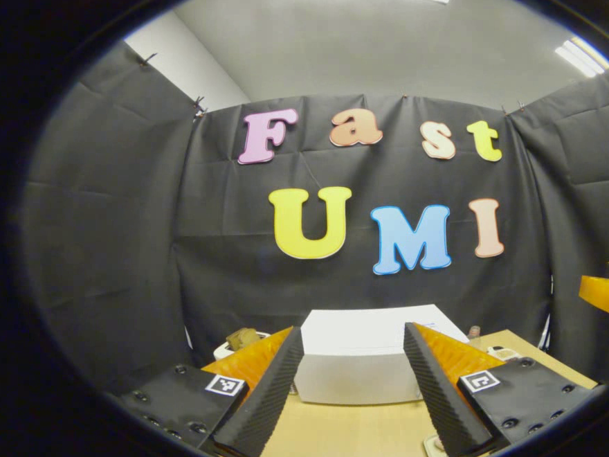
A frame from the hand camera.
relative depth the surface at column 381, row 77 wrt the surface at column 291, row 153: 844 mm
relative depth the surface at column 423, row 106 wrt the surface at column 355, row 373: 523 mm
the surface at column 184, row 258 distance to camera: 911 mm
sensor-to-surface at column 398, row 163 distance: 899 mm
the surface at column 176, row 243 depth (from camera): 920 mm
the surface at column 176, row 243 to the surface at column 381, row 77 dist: 2612 mm
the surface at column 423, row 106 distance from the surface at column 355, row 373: 1393 mm
